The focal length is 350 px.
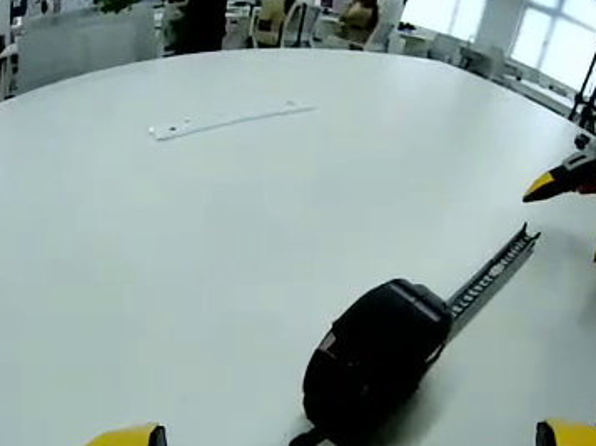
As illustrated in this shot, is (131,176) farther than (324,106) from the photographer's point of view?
No

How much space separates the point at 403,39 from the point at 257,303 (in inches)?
192.14

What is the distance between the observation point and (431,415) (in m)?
0.19

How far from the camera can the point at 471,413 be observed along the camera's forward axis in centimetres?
18.7

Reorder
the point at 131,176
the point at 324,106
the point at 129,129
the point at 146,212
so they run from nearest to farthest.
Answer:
the point at 146,212 < the point at 131,176 < the point at 129,129 < the point at 324,106

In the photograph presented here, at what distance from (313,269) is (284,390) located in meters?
0.11

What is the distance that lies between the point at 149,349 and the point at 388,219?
25.9cm

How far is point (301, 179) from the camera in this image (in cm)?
40.5

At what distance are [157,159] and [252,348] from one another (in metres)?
0.29

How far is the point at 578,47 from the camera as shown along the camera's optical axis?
364.8 centimetres

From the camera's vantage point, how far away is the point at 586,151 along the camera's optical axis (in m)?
0.32

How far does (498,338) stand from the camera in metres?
0.24

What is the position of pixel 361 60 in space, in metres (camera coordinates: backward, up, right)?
(-1.142, 0.576, 0.200)

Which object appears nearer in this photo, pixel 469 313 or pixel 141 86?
pixel 469 313

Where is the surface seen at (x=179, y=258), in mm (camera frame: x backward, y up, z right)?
(-286, -27, -101)

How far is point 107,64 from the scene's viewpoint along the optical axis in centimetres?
92.8

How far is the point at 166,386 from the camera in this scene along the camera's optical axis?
19.4 centimetres

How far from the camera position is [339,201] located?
0.38 meters

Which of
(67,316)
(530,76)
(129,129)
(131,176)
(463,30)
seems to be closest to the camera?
(67,316)

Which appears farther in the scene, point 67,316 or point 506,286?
point 506,286

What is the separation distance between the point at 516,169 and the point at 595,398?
46.3 cm

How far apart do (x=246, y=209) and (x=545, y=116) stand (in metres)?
1.36

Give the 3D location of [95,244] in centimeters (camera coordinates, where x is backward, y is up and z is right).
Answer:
(-28.9, -1.5, -18.8)
